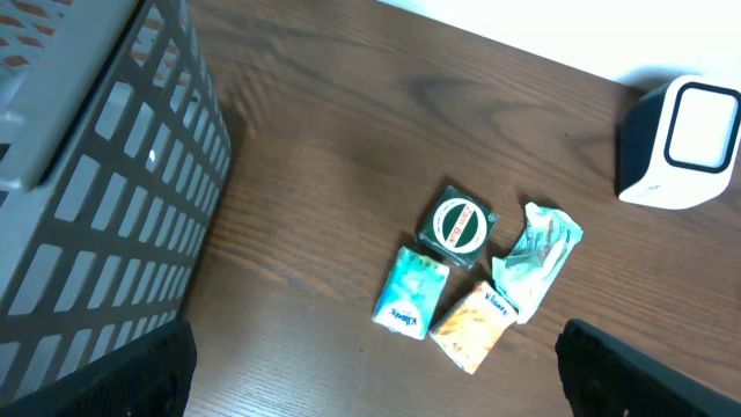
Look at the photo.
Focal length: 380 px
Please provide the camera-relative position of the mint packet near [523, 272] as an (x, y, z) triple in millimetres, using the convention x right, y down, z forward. (145, 62, 363)
